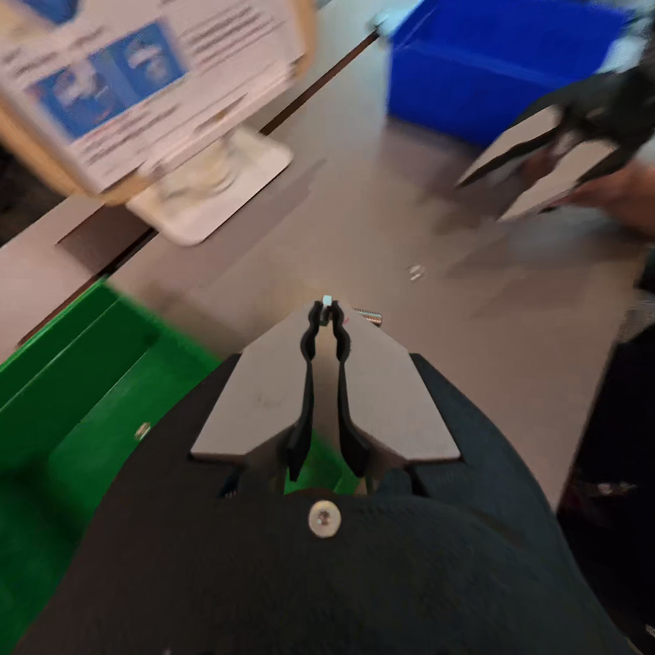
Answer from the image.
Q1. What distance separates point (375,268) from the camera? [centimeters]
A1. Depth: 36.8 centimeters.

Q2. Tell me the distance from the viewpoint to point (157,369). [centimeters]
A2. I'd say 32.3 centimeters.

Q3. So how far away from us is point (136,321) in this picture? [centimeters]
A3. 29.9 centimeters, roughly.

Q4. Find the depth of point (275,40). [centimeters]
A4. It's roughly 30.4 centimeters from the lens.

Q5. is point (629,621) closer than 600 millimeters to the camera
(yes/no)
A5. yes

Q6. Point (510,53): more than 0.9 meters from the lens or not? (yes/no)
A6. no

